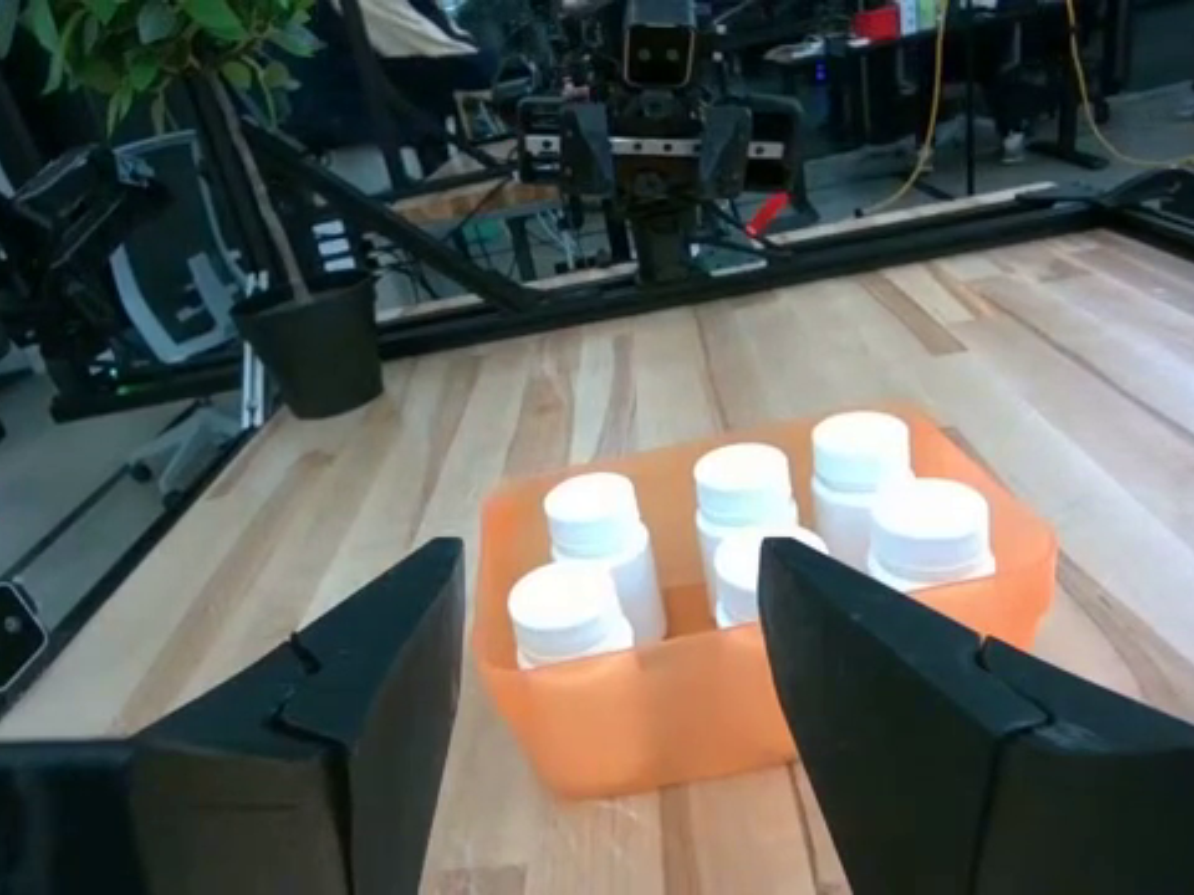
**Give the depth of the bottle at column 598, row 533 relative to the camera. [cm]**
27cm

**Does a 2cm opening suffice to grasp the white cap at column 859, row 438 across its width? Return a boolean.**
false

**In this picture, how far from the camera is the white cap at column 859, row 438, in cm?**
28cm

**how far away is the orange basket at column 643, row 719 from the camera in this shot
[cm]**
25cm

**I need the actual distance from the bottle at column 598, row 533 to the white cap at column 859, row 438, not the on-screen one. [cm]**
10cm

